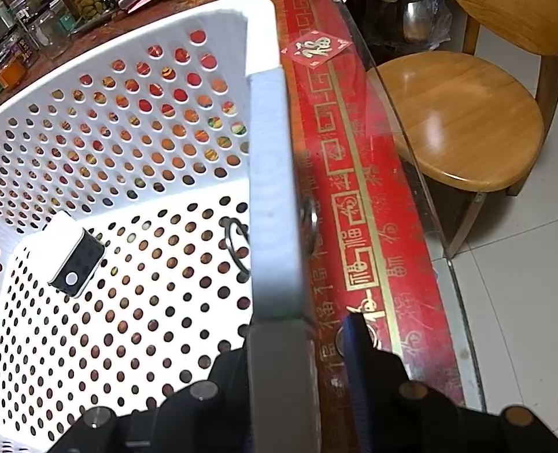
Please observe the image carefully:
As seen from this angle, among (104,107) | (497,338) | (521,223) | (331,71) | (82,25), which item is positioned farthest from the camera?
(521,223)

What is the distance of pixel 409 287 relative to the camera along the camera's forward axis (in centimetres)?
17.9

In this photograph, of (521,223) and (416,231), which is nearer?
(416,231)

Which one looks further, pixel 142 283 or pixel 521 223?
pixel 521 223

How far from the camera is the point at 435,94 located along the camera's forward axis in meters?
0.706

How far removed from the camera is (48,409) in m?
0.183

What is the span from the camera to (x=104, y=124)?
18.5cm

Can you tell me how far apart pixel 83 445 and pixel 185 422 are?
0.079 feet

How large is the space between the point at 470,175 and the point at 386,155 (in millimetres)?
474

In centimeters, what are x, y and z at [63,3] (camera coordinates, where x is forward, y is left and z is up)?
(48.0, 41.5, 41.7)

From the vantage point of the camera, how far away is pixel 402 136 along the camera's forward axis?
229 mm

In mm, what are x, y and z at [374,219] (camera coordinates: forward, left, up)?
(203, -56, 4)

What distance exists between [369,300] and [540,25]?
727mm

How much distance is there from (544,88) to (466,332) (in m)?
0.772

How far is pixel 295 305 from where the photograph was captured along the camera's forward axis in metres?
0.062

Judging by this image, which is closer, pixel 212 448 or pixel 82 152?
pixel 212 448

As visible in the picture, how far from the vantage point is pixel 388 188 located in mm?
211

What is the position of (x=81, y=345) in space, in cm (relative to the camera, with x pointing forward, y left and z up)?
(20.1, 13.3, -7.7)

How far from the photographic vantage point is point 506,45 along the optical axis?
1.294 meters

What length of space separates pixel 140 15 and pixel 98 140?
43.1cm

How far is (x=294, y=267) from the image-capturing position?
2.58 inches

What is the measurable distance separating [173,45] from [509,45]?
1804 mm

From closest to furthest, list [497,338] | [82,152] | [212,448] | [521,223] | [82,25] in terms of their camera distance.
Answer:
1. [212,448]
2. [82,152]
3. [82,25]
4. [497,338]
5. [521,223]
